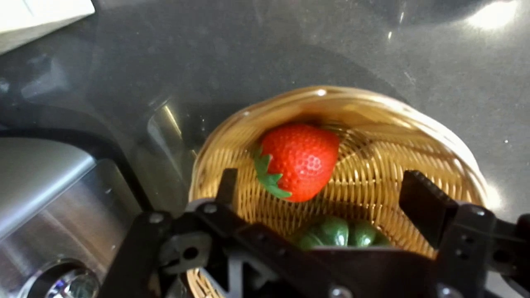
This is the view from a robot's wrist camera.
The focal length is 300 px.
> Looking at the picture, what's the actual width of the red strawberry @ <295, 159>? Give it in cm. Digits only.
4
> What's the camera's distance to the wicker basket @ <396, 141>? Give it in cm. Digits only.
17
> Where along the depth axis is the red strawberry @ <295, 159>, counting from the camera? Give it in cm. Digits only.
16
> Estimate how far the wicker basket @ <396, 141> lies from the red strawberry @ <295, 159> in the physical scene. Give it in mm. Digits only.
58
